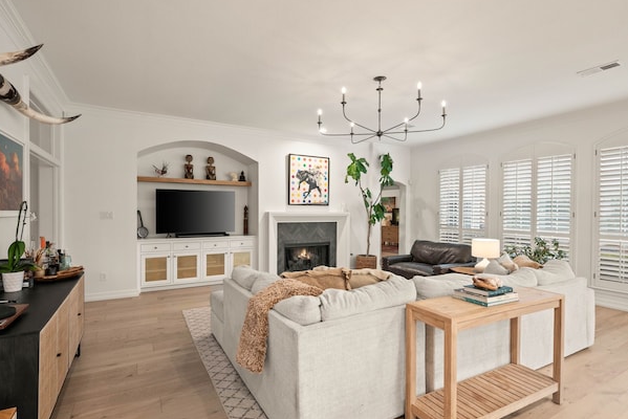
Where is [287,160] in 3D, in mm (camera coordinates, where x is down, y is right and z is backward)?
(-922, -498, -6409)

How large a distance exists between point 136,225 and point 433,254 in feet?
15.6

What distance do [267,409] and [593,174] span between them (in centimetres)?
532

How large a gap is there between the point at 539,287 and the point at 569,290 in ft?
1.21

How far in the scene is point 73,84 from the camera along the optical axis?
3.92 meters

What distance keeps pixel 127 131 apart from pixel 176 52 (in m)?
2.45

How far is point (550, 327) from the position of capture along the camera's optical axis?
2856mm

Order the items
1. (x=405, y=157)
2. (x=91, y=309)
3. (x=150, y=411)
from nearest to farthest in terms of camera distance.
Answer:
(x=150, y=411) < (x=91, y=309) < (x=405, y=157)

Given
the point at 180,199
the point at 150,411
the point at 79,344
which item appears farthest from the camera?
the point at 180,199

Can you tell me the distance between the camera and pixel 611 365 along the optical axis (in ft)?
9.66

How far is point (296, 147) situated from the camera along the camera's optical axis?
652 cm

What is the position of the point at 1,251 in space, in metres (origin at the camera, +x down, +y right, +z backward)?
(0.32, -2.36, -2.52)

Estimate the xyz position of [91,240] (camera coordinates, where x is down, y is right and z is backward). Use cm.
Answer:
(44, -316, -477)

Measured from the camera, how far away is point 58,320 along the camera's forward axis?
2031 millimetres

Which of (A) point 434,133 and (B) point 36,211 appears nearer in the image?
(B) point 36,211

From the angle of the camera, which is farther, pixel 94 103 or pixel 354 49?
pixel 94 103

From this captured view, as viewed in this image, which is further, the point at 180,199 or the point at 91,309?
the point at 180,199

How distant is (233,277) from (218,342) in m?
0.81

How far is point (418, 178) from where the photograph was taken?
7627mm

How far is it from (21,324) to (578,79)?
5257mm

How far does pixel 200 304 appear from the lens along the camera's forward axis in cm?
469

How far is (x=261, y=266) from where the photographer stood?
20.2 ft

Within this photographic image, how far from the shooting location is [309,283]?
2.50 meters
